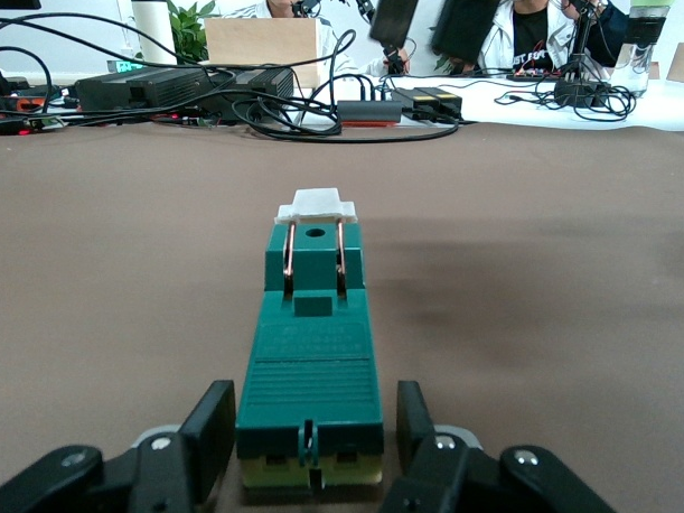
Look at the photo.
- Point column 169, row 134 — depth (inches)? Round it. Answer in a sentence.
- Measured from the camera, point column 169, row 134 is 22 inches away.
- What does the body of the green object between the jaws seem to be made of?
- Plastic
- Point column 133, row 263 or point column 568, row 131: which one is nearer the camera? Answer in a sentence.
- Between point column 568, row 131 and point column 133, row 263, the nearer to the camera turns out to be point column 133, row 263.
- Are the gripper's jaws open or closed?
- Open
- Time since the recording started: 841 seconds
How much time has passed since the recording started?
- 841 seconds have passed since the recording started.
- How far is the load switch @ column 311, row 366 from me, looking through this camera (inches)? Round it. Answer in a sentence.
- Along the camera's viewing axis, the load switch @ column 311, row 366 is 6 inches out.
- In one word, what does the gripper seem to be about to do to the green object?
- Grasp
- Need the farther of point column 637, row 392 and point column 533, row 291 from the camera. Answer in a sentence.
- Seen from the camera, of point column 637, row 392 and point column 533, row 291 the further one is point column 533, row 291.
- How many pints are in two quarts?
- There are four pints in two quarts.
